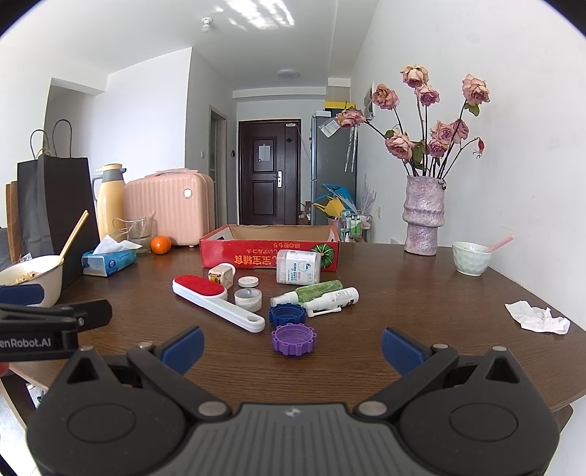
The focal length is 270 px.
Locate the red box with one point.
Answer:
(269, 251)

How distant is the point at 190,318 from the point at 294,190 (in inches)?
185.91

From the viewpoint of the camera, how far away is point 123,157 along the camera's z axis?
2.73 meters

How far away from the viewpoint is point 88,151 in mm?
2698

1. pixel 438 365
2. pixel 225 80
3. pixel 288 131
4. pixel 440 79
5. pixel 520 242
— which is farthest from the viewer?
pixel 288 131

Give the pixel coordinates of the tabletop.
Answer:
[421,304]

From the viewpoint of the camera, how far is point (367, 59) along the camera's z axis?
209.2 cm

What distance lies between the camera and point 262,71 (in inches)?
130.92

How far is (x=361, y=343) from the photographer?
34.2 centimetres

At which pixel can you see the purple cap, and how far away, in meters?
(293,341), 0.326 meters

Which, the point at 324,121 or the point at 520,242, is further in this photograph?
the point at 324,121

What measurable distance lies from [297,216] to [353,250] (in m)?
4.32

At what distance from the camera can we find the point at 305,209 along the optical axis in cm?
456.0

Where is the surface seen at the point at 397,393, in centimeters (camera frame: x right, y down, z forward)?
(2.7, 3.3, 6.1)

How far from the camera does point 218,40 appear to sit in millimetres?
2270

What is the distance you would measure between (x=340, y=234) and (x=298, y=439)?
8.531 ft

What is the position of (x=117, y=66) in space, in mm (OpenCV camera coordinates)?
(-2310, -2610, 2280)

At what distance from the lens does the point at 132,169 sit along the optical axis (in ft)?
9.13

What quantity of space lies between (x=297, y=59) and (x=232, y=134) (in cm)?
186.9

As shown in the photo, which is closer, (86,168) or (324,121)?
(86,168)
